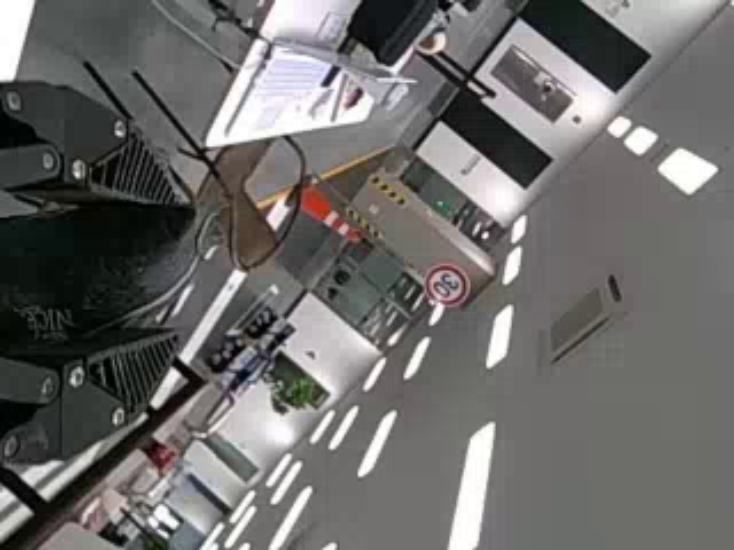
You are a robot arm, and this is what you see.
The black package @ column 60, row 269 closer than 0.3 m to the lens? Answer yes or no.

Yes

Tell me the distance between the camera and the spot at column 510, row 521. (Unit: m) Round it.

Maybe 3.0 m.

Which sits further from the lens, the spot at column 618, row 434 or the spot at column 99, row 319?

That's the spot at column 618, row 434.

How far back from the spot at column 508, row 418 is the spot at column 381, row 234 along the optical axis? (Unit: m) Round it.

The spot at column 381, row 234 sits 4.1 m further back.

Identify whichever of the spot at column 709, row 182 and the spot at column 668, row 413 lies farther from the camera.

I'd go with the spot at column 709, row 182.

